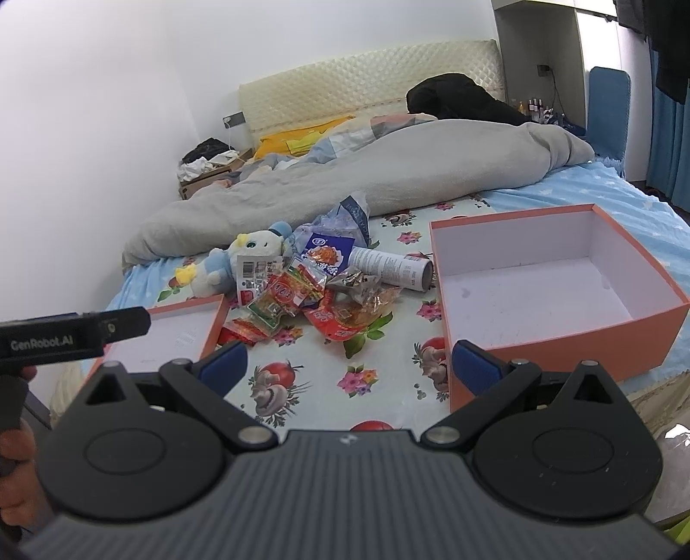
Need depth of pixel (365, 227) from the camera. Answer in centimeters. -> approx. 67.8 cm
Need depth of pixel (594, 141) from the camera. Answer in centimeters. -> approx. 142.9 cm
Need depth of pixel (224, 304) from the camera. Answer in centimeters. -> approx. 62.9 cm
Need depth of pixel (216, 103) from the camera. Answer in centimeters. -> approx. 203.5 cm
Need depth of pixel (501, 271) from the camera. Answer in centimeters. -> approx. 55.7 cm
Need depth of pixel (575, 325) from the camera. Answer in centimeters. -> approx. 40.4 cm
